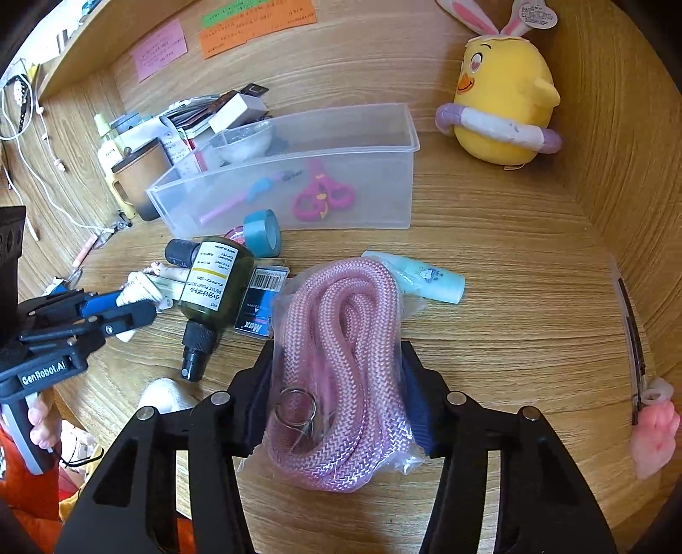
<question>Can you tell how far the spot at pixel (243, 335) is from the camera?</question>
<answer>6.6 in</answer>
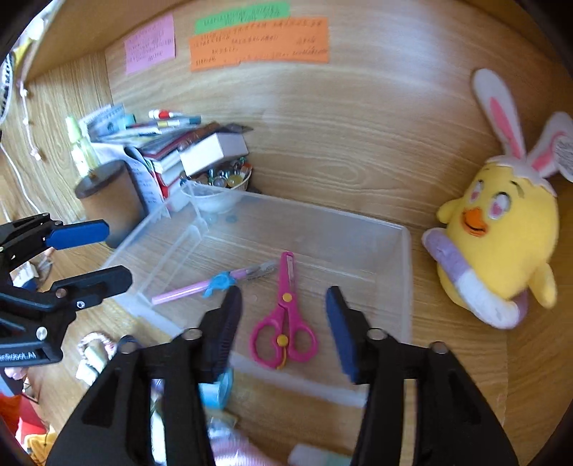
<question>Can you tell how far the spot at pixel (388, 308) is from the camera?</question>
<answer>7.0 in</answer>
